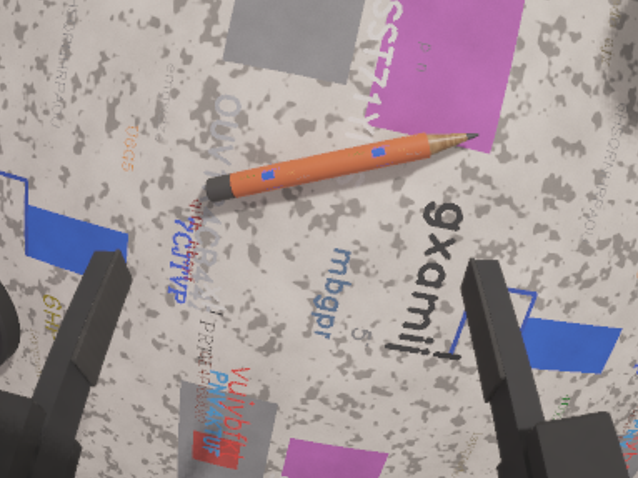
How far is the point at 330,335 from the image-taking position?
27.2cm

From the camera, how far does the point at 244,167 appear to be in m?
0.24

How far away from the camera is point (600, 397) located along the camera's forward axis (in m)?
0.28

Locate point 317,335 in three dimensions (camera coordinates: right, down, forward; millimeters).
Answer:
(-1, 58, 272)

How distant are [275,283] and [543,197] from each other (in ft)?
0.52

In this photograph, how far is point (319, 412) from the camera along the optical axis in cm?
29.2

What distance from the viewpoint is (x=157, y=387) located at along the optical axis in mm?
295

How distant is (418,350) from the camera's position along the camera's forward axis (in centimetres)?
27.2

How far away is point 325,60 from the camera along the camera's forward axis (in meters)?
0.22

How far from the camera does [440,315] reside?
26.3cm

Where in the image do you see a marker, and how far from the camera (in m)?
(330, 165), 0.225 m

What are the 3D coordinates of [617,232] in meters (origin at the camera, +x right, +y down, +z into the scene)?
(0.181, 0.001, 0.241)
